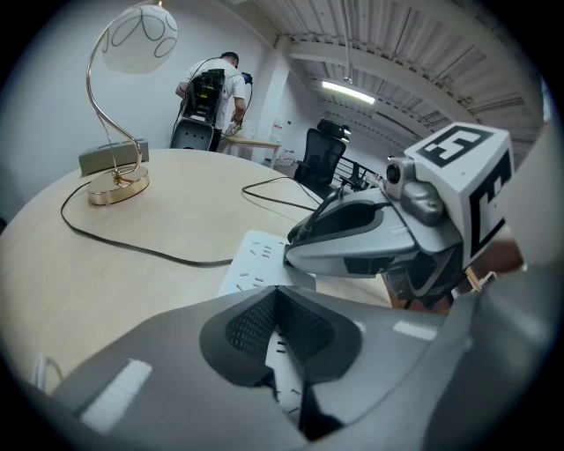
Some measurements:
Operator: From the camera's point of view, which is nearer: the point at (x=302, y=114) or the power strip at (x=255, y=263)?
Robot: power strip at (x=255, y=263)
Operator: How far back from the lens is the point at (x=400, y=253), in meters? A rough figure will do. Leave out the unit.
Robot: 0.06
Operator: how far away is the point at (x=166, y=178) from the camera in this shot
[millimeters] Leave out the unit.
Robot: 258
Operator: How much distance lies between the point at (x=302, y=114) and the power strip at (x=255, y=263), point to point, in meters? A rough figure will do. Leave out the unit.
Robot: 4.41
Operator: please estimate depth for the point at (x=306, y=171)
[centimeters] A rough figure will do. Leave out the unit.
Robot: 135
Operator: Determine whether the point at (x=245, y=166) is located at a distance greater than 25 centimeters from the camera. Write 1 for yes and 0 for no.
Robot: 1
